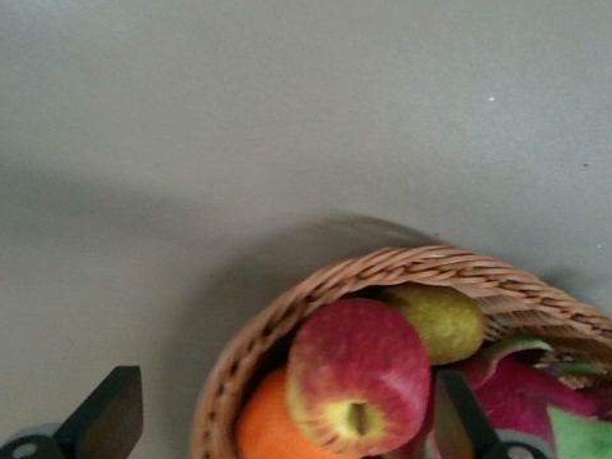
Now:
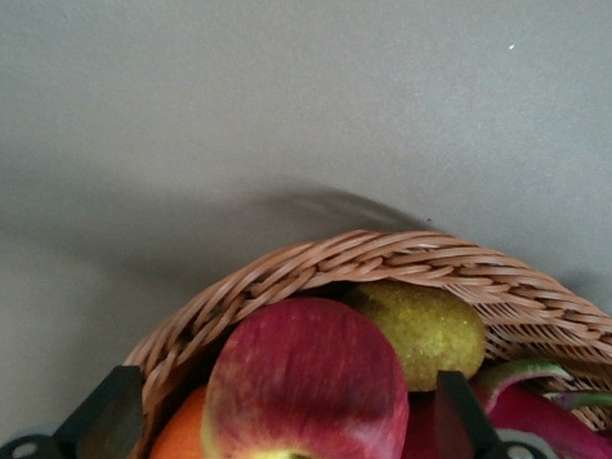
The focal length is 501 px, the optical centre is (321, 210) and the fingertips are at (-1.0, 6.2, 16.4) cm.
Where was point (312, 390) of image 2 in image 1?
[365, 358]
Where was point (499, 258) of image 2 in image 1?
[490, 262]
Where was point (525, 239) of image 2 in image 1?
[513, 244]
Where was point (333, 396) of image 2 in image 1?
[379, 361]
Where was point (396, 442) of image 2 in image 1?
[423, 392]
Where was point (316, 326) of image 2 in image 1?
[363, 317]
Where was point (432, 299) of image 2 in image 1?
[442, 295]
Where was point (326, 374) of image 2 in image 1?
[373, 347]
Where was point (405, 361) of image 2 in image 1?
[425, 341]
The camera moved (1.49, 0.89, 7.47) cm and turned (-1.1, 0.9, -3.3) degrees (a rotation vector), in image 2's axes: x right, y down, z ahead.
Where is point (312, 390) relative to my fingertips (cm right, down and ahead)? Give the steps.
In image 1: (365, 358)
Lens distortion: small
With the camera's turn undone = (365, 358) rotated by (1.1, -0.9, 3.3) degrees = (349, 349)
Disparity in y = 349 - 390 = -41 px
Pixels from centre = 349 - 210 = 139 px
Depth = (focal length * move down - pixels from centre * move ahead) / disparity = (501 * 0.89 - 139 * 7.47) / (-41) = (445.89 - 1038.33) / (-41) = -592.44 / (-41) = 14.4 cm
Right of the camera = (x - centre x) * depth / focal length = (312 - 321) * 14.4 / 501 = -0.3 cm
Down from the camera = (y - centre y) * depth / focal length = (390 - 210) * 14.4 / 501 = 5.2 cm
Offset = (right, down, depth) - fingertips = (-0.3, 5.2, 14.4) - (-1.0, 6.2, 16.4) = (0.7, -1.0, -2.0) cm
If I closed now, would that point be between the fingertips? maybe
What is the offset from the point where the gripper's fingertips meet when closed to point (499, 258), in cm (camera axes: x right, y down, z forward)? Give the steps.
In image 1: (490, 262)
Lens distortion: small
With the camera's turn undone = (490, 262) rotated by (1.1, -0.9, 3.3) degrees = (478, 261)
Disparity in x = 478 - 499 = -21 px
Pixels from centre = 478 - 321 = 157 px
Depth = (focal length * move right - pixels from centre * move ahead) / disparity = (501 * 1.49 - 157 * 7.47) / (-21) = (746.49 - 1172.79) / (-21) = -426.3 / (-21) = 20.3 cm
Right of the camera = (x - centre x) * depth / focal length = (499 - 321) * 20.3 / 501 = 7.2 cm
Down from the camera = (y - centre y) * depth / focal length = (258 - 210) * 20.3 / 501 = 1.9 cm
Offset = (right, down, depth) - fingertips = (7.2, 1.9, 20.3) - (-1.0, 6.2, 16.4) = (8.2, -4.3, 3.9) cm
If I closed now, would that point be between the fingertips? no
